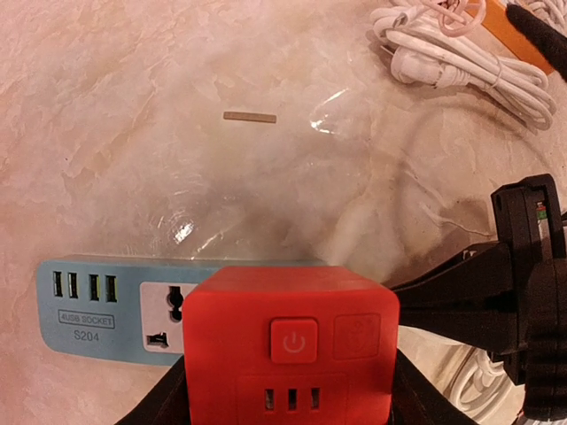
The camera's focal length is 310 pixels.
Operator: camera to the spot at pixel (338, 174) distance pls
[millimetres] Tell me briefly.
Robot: I'd say 180 millimeters.
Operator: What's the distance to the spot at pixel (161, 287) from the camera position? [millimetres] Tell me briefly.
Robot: 148 millimeters from the camera.
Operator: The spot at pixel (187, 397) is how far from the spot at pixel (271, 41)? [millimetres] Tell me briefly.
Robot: approx 197 millimeters
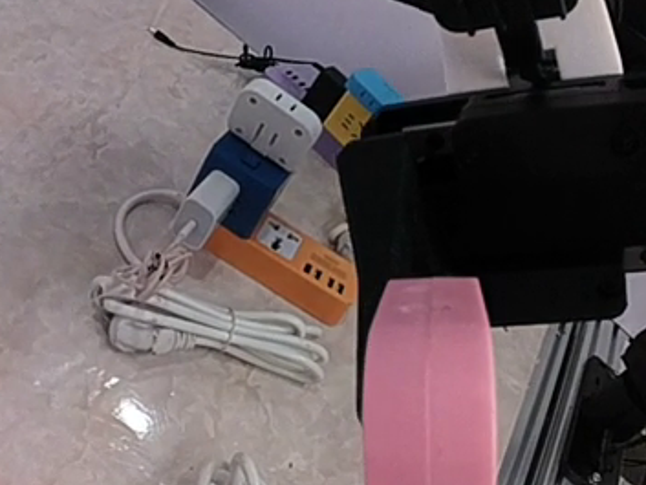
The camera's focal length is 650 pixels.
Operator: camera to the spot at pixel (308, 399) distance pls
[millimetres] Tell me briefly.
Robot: I'd say 472 millimeters.
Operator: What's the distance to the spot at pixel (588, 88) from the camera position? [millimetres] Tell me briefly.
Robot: 158 millimeters from the camera.
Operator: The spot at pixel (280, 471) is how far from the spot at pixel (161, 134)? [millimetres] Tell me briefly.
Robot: approx 329 millimeters
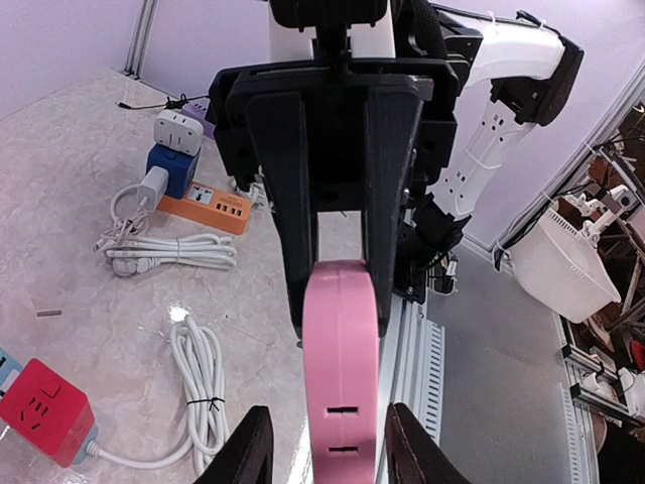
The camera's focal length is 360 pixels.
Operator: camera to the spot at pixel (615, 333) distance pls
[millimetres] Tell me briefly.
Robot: I'd say 2541 millimeters.
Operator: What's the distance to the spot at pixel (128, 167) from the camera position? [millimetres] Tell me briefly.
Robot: 503 millimeters from the camera.
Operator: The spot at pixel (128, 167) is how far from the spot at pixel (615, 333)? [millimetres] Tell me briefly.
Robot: approx 3849 millimeters
